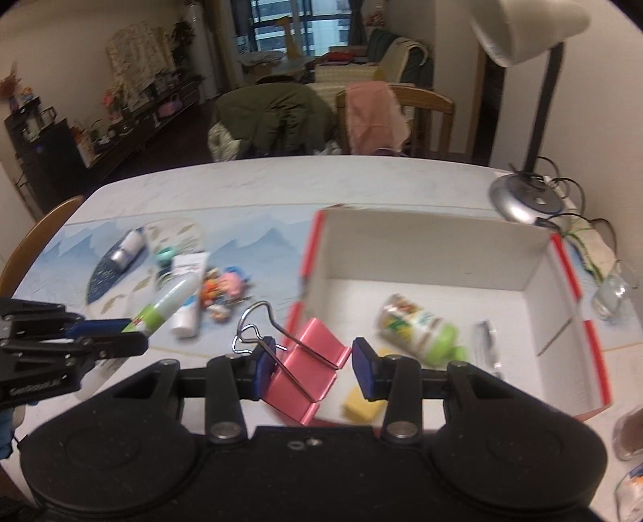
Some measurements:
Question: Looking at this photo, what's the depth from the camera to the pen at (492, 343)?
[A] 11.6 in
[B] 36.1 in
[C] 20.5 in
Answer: [A]

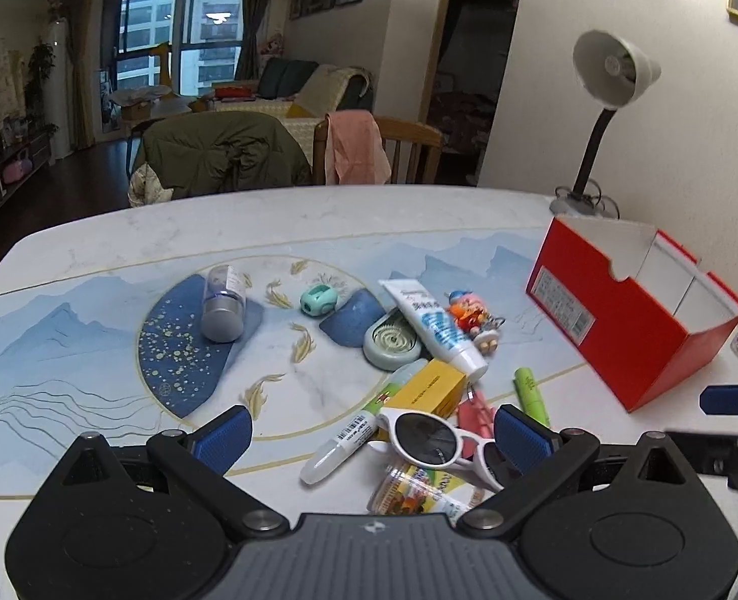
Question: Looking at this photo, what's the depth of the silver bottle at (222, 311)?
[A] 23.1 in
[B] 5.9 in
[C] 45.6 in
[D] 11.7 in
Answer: [D]

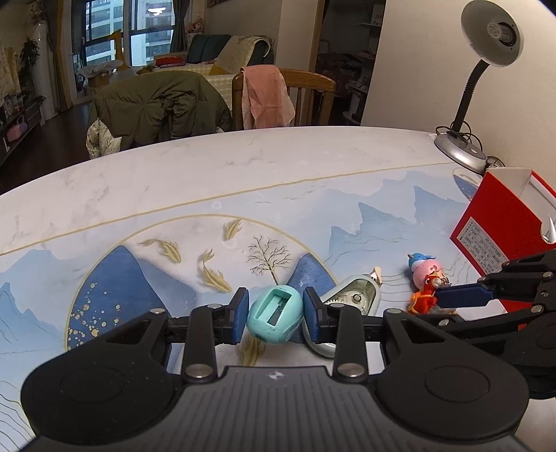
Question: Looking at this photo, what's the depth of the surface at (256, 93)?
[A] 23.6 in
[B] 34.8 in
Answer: [B]

